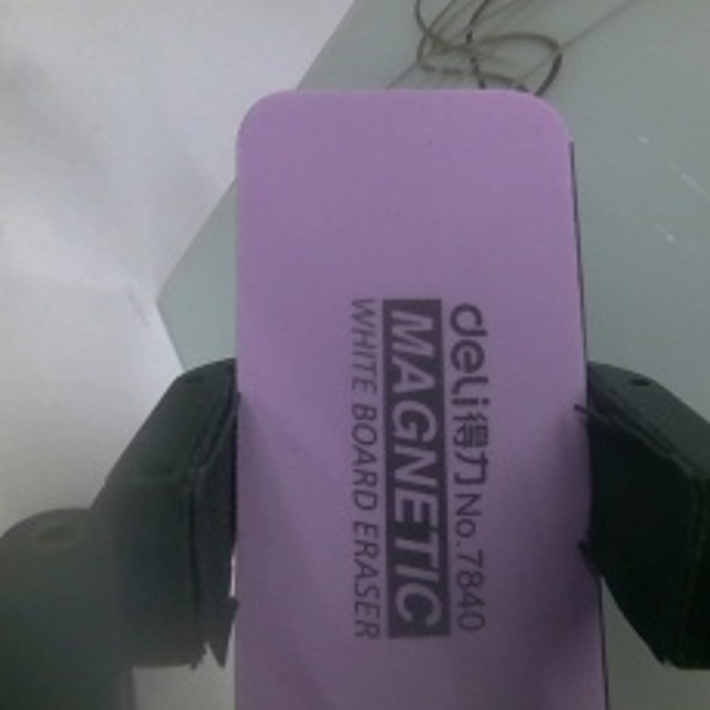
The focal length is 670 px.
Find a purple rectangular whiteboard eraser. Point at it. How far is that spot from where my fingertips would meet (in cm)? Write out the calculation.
Where the fingertips would meet: at (400, 409), depth ≈ 11.2 cm
Purple rectangular whiteboard eraser: at (418, 588), depth ≈ 8.0 cm
Ahead = object depth − fingertip depth = 8.0 − 11.2 = -3.2 cm
Right of the fingertips ≈ 0.0 cm
Down from the fingertips ≈ 1.9 cm
Distance = √(ahead² + right² + down²) = √((-3.2)² + 0.0² + 1.9²) = 3.7 cm
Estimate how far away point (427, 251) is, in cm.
8.4
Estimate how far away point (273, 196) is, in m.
0.085
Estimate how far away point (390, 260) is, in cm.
8.4
